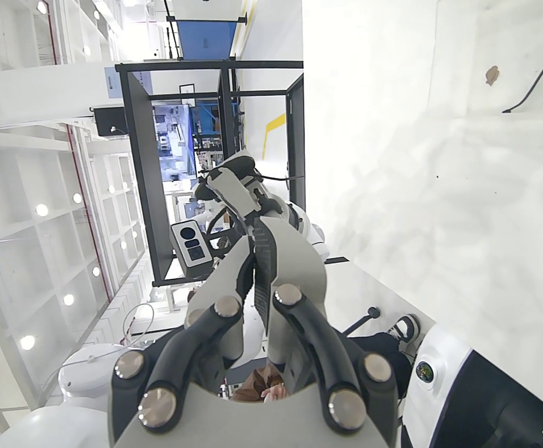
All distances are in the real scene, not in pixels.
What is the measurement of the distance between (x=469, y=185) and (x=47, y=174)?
15.937 feet

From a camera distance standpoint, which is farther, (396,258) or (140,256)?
(140,256)

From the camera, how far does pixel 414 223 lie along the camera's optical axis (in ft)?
1.01

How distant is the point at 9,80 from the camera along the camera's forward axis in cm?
237.3

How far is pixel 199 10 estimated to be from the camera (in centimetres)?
299.2

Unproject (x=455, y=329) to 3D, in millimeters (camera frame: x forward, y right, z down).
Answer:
(264, 192, 112)

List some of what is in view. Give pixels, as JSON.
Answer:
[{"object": "clear box", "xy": [462, 46]}]

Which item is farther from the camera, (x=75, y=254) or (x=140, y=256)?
(x=140, y=256)

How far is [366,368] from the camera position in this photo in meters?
0.07

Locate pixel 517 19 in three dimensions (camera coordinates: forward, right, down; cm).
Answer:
(17.0, 18.5, -15.3)

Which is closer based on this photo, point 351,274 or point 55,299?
point 351,274

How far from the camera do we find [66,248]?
383.6 centimetres

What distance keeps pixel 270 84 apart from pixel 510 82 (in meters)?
2.90

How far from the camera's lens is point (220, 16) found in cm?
314.3

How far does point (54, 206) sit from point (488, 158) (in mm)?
4881

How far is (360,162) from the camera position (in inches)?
15.72

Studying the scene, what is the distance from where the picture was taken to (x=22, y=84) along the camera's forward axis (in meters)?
2.43

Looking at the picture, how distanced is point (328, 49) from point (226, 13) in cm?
360.6
